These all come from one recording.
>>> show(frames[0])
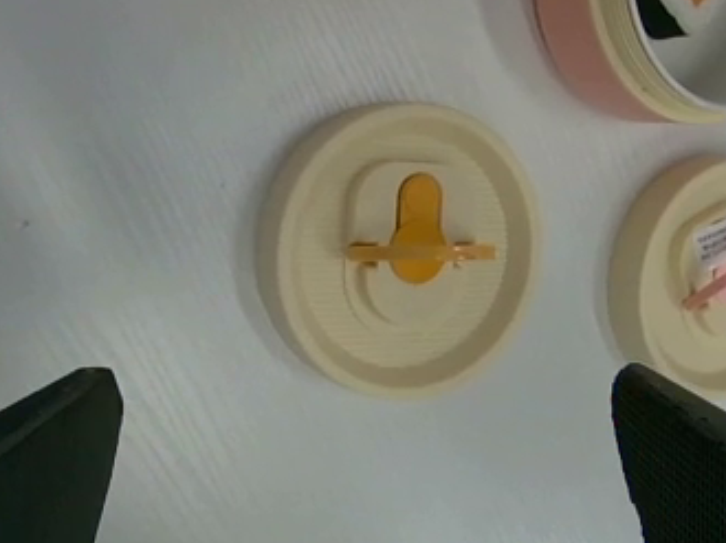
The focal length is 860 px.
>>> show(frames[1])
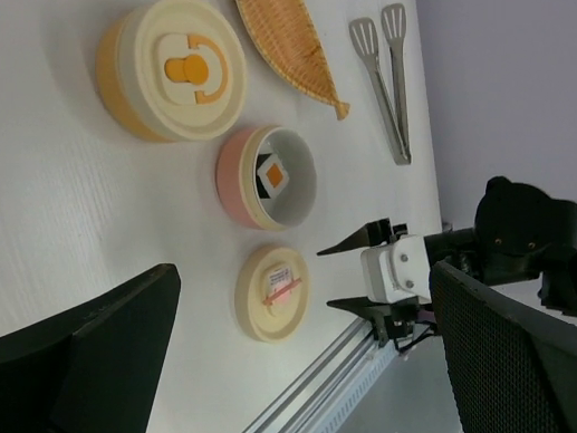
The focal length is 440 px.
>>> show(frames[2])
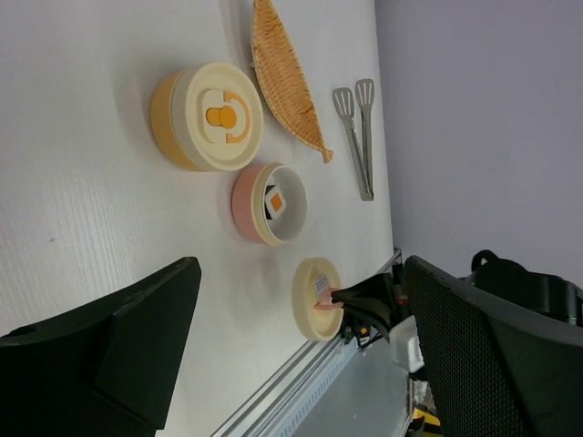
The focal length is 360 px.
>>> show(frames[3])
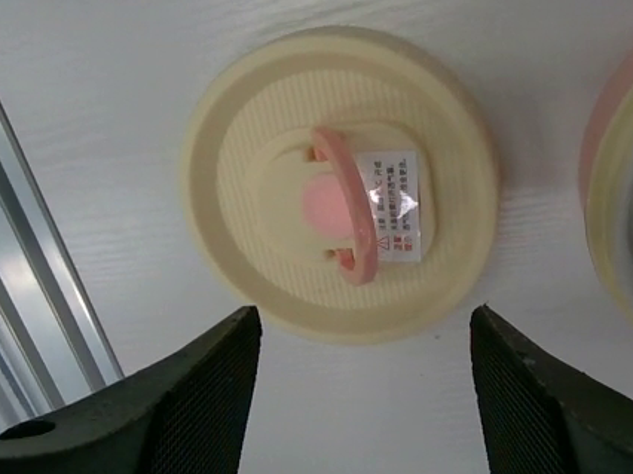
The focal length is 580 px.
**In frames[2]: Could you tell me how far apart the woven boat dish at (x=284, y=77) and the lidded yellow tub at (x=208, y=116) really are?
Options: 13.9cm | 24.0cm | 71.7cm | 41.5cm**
24.0cm

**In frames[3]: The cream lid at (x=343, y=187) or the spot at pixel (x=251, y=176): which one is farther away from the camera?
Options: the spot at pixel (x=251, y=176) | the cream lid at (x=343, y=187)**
the spot at pixel (x=251, y=176)

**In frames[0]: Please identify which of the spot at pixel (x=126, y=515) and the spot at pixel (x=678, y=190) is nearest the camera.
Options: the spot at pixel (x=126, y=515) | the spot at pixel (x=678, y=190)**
the spot at pixel (x=126, y=515)

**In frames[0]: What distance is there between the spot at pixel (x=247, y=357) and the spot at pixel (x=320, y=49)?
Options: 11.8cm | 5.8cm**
11.8cm

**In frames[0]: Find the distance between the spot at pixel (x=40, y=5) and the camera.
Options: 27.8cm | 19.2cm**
27.8cm

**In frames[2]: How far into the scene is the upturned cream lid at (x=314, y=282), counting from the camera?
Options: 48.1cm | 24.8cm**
48.1cm

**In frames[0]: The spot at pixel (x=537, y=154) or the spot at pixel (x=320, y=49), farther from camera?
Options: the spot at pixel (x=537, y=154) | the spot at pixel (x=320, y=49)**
the spot at pixel (x=537, y=154)

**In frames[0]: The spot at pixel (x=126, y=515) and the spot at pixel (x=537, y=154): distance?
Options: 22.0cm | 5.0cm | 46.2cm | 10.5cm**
22.0cm

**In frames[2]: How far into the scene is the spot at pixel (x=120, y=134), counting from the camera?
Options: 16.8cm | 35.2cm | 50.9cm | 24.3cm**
35.2cm

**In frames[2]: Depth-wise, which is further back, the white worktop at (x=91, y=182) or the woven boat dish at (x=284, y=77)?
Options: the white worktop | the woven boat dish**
the woven boat dish

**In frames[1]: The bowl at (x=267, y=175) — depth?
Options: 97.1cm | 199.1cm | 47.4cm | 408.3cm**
47.4cm

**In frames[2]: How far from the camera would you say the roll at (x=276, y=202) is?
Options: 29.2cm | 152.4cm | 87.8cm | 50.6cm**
50.6cm

